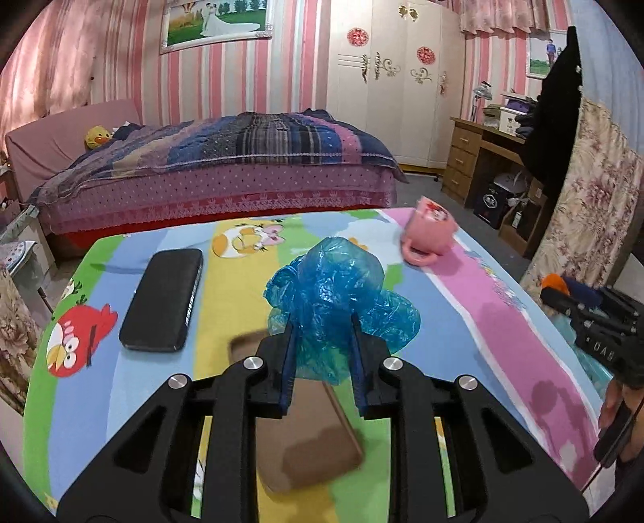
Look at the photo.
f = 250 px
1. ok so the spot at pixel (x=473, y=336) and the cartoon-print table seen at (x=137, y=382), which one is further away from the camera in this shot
The spot at pixel (x=473, y=336) is the more distant one.
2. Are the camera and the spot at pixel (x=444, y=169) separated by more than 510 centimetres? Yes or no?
no
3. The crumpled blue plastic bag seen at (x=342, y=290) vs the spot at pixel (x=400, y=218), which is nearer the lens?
Should be the crumpled blue plastic bag seen at (x=342, y=290).
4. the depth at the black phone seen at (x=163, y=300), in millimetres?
It's roughly 233 millimetres from the lens.
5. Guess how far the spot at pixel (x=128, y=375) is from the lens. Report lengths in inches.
I'd estimate 6.5 inches.
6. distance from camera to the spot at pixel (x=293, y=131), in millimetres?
I'd estimate 997 millimetres.
